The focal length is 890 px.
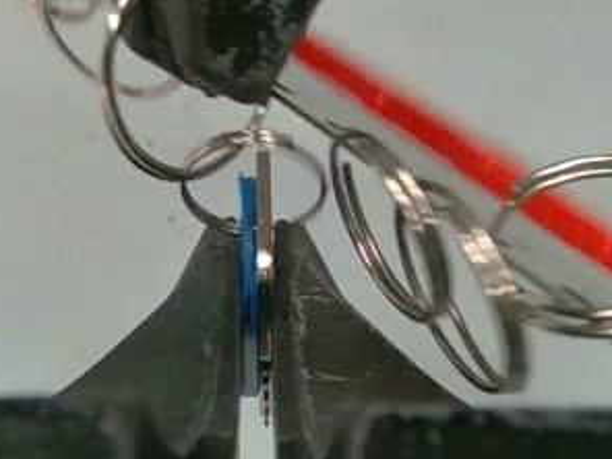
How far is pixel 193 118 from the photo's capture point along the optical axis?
1.583ft

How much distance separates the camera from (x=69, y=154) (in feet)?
1.771

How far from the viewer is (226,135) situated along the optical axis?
18.06 inches

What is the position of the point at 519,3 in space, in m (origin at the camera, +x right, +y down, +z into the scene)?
(0.092, -0.098, 0.378)

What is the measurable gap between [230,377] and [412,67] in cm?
33.6

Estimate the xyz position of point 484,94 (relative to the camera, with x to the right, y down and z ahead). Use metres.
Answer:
(0.077, -0.059, 0.385)

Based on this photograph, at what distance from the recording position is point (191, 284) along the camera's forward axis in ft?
0.369

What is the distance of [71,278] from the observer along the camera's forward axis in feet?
1.738

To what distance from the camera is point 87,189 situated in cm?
52.7

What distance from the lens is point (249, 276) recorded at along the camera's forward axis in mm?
115

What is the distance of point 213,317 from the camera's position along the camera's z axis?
0.100 meters

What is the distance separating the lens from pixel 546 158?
14.45 inches

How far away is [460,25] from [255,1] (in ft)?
1.063

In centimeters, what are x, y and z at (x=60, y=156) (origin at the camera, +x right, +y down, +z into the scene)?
(-15.2, -4.6, 54.3)
